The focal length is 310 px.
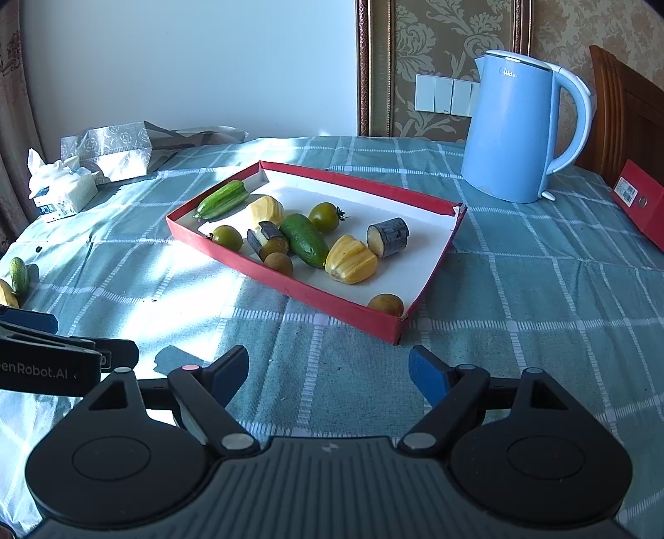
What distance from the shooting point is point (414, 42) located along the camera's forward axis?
0.518 meters

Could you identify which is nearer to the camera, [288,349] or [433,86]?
[288,349]

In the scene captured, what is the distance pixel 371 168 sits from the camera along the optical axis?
49.1cm

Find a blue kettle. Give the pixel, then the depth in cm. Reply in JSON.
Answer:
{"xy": [515, 129], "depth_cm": 36.0}

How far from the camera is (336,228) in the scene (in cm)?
36.1

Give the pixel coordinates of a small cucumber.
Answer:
(19,275)

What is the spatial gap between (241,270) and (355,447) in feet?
0.904

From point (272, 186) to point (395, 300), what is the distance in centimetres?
29.6

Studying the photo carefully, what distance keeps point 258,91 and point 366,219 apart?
0.536 meters

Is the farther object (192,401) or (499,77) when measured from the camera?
(499,77)

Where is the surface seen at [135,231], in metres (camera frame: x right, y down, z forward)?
(-0.286, -0.066, 0.395)

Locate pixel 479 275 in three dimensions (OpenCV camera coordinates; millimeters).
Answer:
(159, 0, 301)

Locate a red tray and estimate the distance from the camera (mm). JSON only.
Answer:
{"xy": [291, 286], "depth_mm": 270}

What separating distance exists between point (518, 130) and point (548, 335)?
30.3 centimetres

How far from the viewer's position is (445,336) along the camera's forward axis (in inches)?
9.85

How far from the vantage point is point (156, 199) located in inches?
18.26

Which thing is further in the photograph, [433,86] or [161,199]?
[433,86]

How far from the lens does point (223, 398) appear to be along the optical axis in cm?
10.0

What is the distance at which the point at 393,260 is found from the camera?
0.316 metres

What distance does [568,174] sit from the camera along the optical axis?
51.4cm
